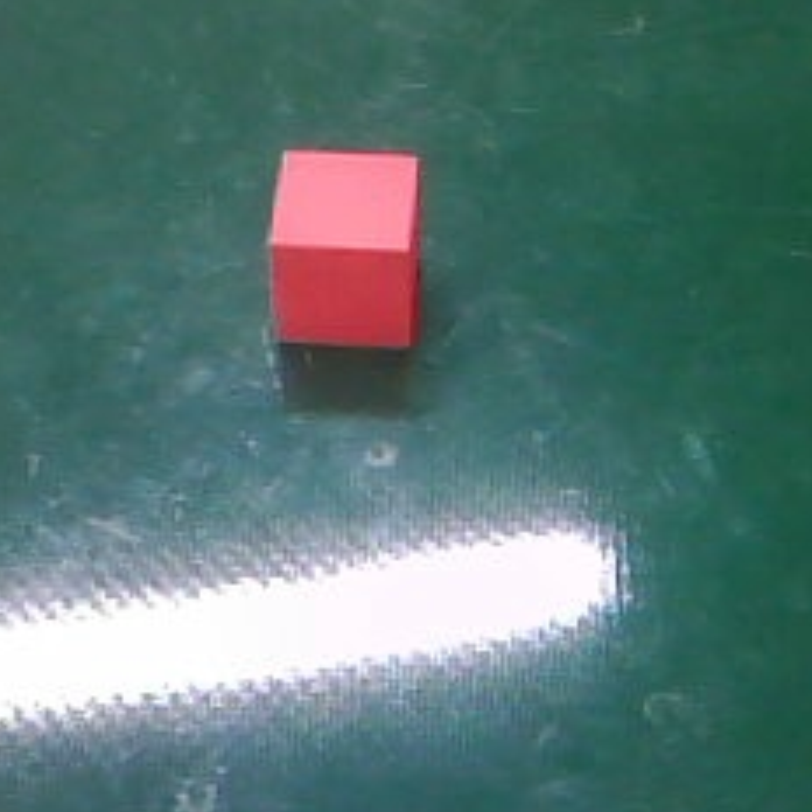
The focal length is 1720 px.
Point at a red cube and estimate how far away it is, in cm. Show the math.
Location: (344, 243)
Edge pixels: (346, 152), (346, 348)
Apparent size = 348 - 152 = 196 px
Actual size: about 4.9 cm
Distance from the camera = focal length * actual size / apparent size = 1720 * 4.9 / 196 = 43.0 cm
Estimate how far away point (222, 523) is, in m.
0.41
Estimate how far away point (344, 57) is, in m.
0.51
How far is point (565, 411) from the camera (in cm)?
42.8
